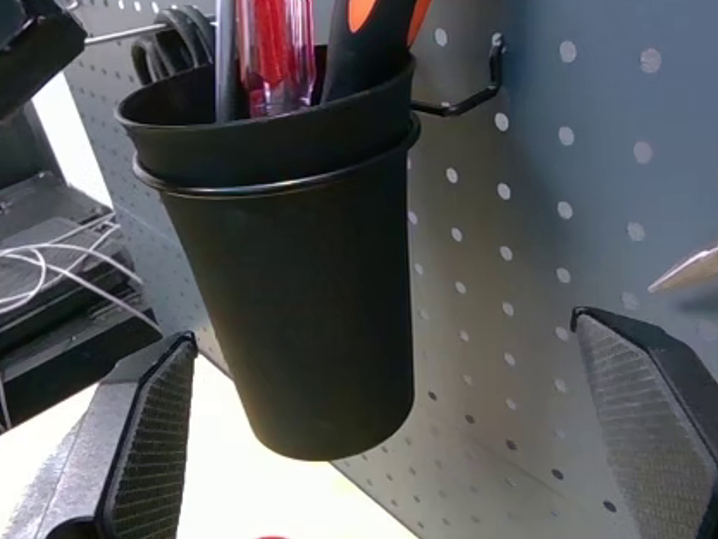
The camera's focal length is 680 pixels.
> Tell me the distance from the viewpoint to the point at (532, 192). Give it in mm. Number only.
213
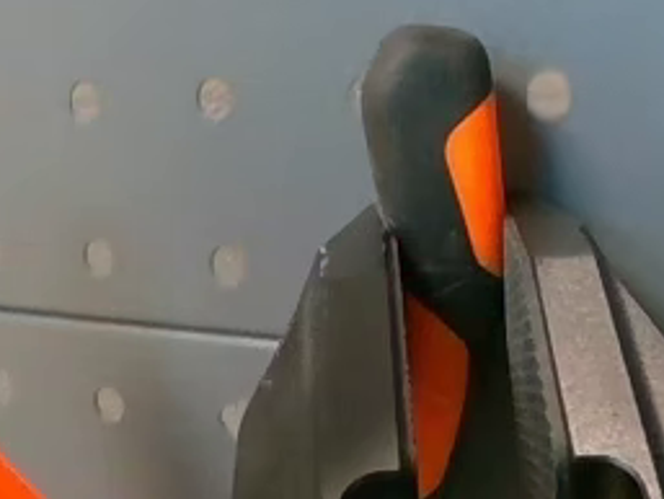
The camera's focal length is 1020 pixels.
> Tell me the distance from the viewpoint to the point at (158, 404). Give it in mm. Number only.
161
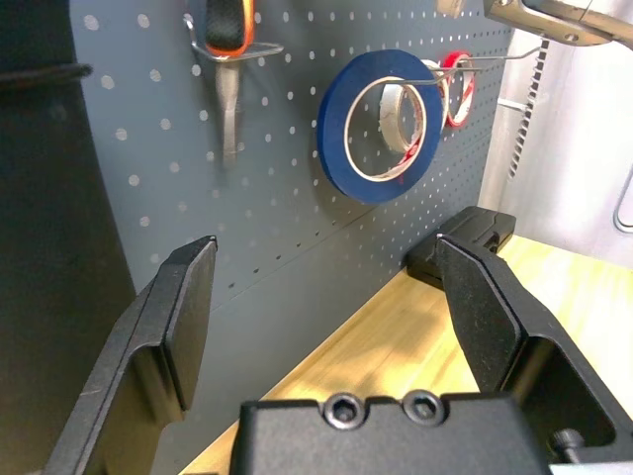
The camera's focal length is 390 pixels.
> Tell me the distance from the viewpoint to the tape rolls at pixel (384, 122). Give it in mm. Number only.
378
